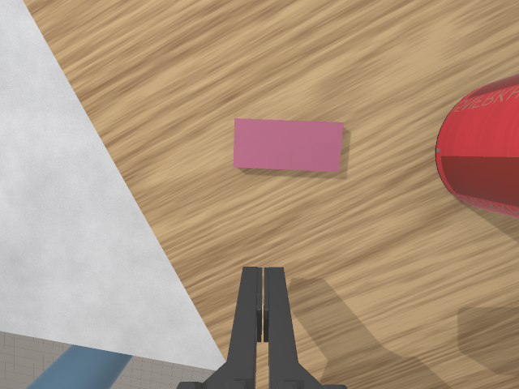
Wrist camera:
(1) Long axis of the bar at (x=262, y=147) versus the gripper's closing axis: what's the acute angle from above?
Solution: roughly 2 deg
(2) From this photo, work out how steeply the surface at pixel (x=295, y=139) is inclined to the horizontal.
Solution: roughly 0 deg
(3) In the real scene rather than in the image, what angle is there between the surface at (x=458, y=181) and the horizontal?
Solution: roughly 90 deg
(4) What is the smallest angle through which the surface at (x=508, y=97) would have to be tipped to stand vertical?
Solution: roughly 0 deg
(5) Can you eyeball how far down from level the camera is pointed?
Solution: roughly 80 deg
